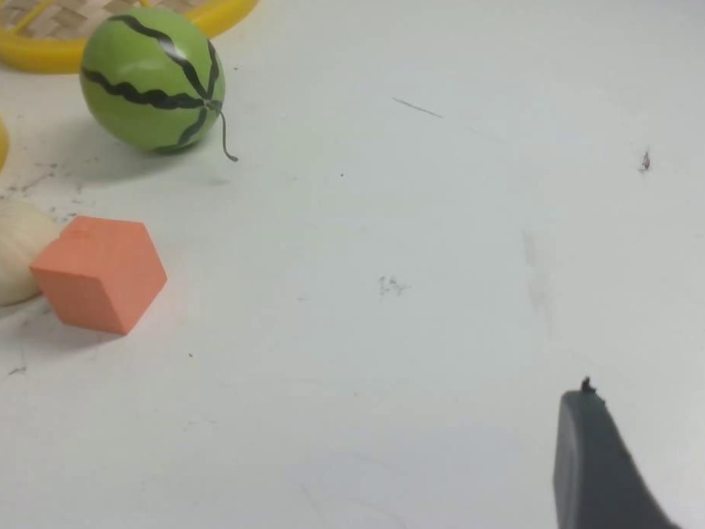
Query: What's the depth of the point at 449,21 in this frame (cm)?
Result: 50.3 cm
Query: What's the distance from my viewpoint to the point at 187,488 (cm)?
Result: 25.1 cm
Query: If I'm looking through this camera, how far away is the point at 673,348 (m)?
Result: 0.266 m
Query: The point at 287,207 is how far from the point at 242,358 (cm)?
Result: 10.1 cm
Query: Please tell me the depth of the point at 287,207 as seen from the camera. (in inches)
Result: 14.4 in
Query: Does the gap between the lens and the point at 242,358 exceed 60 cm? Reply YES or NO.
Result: NO
